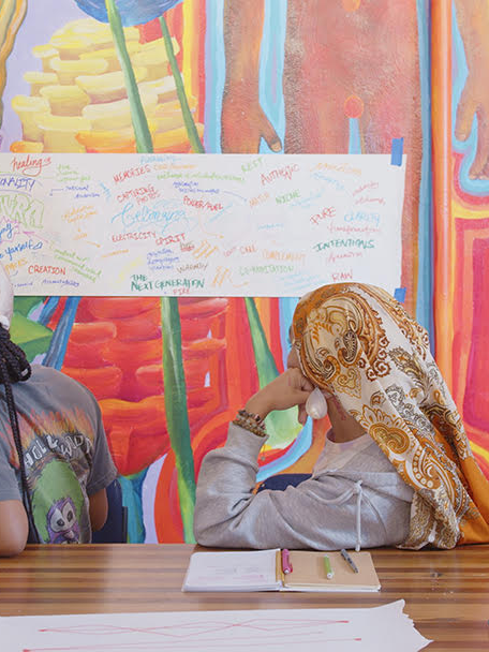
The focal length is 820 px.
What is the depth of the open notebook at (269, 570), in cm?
141.2
